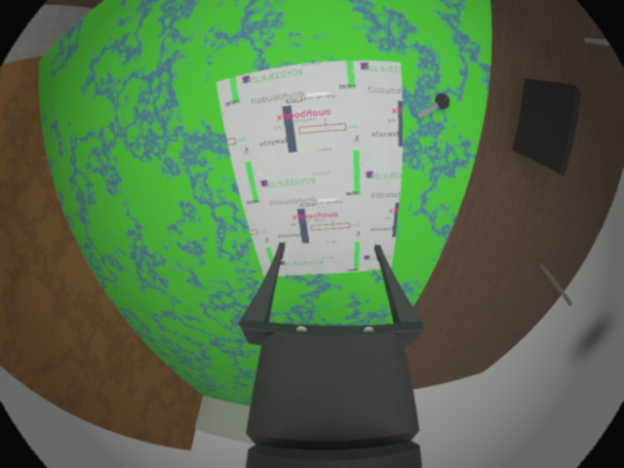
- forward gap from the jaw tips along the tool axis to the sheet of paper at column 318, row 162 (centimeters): 11.2
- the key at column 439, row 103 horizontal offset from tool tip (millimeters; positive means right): +130
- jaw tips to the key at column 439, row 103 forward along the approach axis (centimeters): 11.1
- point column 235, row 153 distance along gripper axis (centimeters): 11.2
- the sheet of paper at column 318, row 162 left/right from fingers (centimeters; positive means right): -1.2
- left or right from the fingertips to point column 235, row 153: left
